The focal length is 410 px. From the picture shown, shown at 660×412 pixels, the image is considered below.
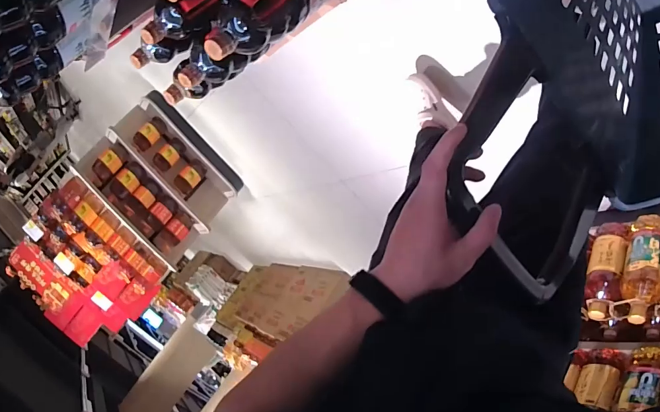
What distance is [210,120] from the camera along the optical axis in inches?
91.99

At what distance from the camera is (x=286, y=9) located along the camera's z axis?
1.680 ft

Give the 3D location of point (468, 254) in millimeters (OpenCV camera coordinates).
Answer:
(123, 46, 348)

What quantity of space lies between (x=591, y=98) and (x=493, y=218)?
30.0cm

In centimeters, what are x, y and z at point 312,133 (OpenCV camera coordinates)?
(-8.1, -33.5, 187.2)

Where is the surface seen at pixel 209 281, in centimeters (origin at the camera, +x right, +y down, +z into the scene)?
(-146.9, 95.5, 482.6)

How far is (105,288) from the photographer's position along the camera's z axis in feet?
7.836

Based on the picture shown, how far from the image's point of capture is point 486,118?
375mm

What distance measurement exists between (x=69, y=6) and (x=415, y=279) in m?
0.507

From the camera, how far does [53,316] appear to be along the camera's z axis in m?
2.335

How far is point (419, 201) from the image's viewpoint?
1.158ft

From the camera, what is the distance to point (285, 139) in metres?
2.046

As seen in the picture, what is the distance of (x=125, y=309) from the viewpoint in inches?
98.38

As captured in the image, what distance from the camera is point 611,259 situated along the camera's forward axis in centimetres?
109.3
